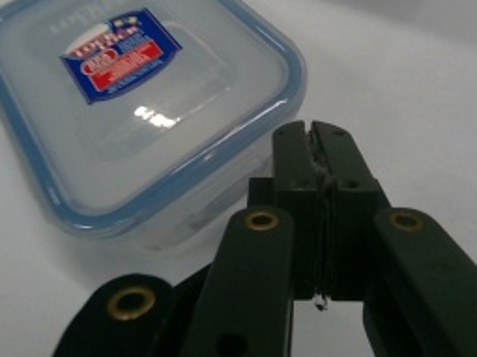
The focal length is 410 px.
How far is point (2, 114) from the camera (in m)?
0.145
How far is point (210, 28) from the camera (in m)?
0.153
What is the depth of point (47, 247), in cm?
16.7
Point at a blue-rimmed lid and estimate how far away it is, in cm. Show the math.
Location: (135, 85)
Opposite edges: (20, 144), (253, 15)
Apparent size = √((253 - 20)² + (144 - 15)²) = 266 px
Actual size ≈ 9.3 cm
Depth = focal length × actual size / apparent size = 410 × 9.3 / 266 = 14.3 cm
